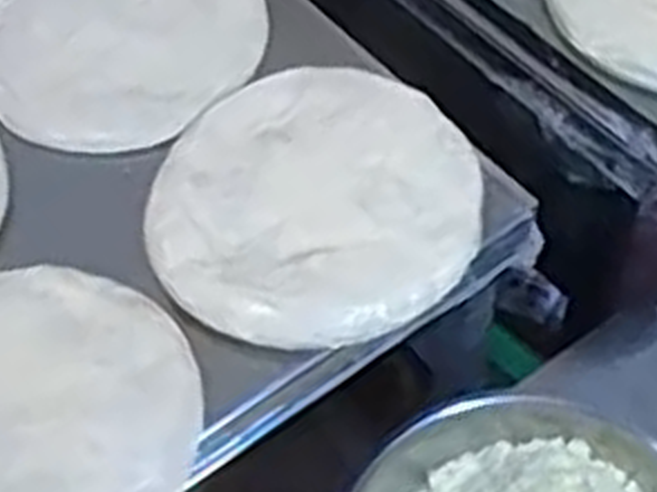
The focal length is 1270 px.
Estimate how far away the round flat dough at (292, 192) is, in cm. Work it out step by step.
Edges: (143, 213), (483, 213)
Actual size ≈ 21.8 cm
Size in the image = 483 - 143 = 340 px
Distance from the camera = focal length · actual size / size in the image = 1270 · 21.8 / 340 = 81.4 cm
